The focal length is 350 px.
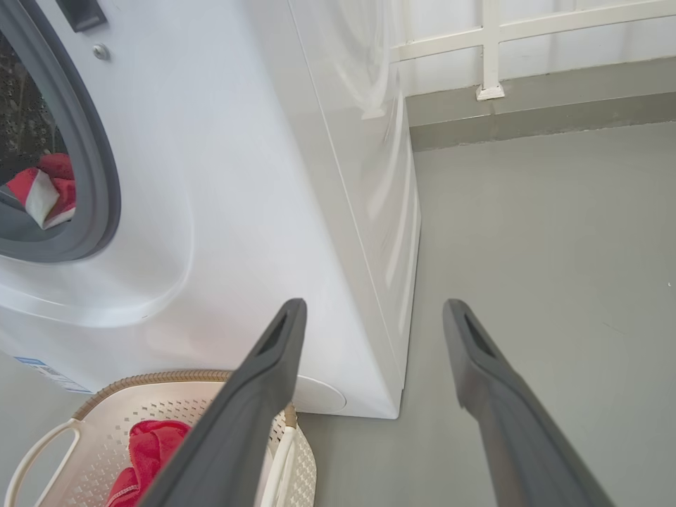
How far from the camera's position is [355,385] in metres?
0.376

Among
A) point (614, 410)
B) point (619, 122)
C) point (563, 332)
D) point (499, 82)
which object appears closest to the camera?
point (614, 410)

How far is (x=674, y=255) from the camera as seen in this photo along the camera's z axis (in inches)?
20.15

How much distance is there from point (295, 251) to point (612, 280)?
53.7 centimetres

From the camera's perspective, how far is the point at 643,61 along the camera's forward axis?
0.954 m

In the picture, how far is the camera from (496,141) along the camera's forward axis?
96.9 centimetres

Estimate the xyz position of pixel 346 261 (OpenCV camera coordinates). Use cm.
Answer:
(0.6, 0.7, 26.3)

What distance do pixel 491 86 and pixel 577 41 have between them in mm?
290

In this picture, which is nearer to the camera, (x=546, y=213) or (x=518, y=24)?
(x=546, y=213)

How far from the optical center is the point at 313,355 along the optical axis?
0.349m

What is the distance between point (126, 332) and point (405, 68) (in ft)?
3.505

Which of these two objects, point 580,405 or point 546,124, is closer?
point 580,405

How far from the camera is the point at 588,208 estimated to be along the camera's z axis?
652 millimetres

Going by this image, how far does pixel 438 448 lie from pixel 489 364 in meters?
0.403

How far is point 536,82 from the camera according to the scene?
1037 millimetres

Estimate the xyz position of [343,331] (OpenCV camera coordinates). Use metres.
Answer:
(0.005, 0.071, 0.309)

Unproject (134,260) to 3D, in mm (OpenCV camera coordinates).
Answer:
(-190, 8, 337)

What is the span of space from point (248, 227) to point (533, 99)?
39.63 inches

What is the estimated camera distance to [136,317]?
37.6 centimetres

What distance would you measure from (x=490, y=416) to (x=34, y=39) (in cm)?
29.5

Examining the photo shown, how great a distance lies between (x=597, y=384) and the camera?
0.402 m

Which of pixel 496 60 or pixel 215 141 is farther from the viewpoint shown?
pixel 496 60

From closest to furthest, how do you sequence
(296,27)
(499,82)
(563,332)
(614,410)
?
(296,27) < (614,410) < (563,332) < (499,82)
